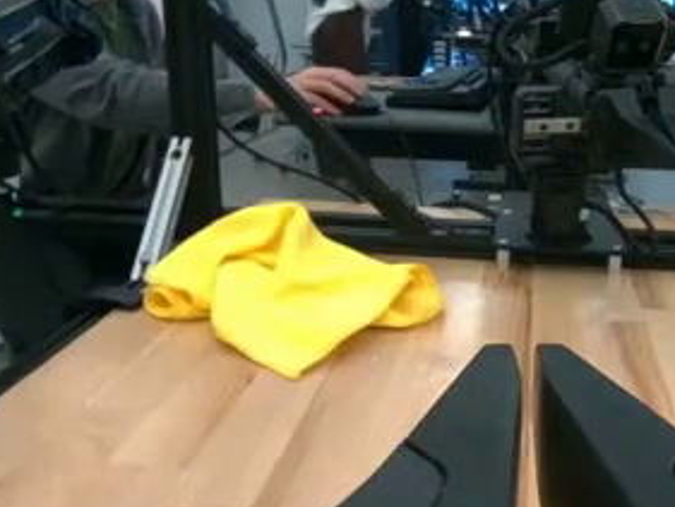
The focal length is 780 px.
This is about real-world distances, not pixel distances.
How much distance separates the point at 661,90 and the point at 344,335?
0.300m

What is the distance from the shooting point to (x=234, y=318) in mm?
603

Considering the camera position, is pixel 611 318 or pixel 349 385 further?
pixel 611 318

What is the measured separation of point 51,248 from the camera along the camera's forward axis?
0.880m

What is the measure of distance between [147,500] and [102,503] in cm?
2.2

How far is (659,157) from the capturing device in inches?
19.67

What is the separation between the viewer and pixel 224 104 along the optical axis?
828mm

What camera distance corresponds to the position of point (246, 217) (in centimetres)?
71.5

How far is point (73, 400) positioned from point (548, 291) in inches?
15.25

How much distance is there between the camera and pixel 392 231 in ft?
2.627

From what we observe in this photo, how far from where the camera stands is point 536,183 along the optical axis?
73.0 centimetres

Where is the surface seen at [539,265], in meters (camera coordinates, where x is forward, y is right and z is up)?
(0.744, 0.198, -0.012)

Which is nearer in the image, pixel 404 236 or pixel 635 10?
pixel 635 10

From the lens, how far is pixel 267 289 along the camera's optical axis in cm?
63.6

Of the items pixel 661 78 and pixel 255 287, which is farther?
pixel 255 287

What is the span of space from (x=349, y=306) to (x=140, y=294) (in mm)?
181

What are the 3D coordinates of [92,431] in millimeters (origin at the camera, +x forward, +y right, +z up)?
(483, -139, -103)
